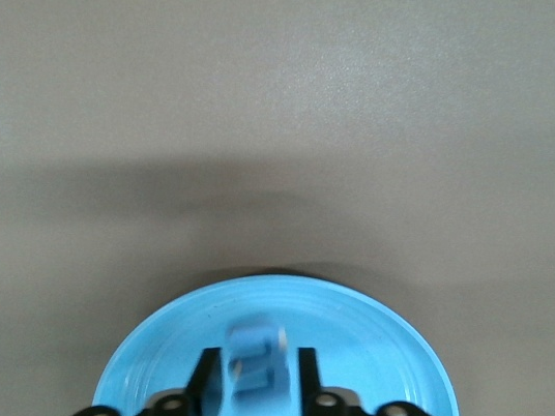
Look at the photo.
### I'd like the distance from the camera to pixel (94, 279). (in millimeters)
217

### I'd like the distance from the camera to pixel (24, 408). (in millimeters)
231

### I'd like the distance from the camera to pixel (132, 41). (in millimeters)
196

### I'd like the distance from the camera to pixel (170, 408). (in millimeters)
112

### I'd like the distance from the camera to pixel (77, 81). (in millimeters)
199

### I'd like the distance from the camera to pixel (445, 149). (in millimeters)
203

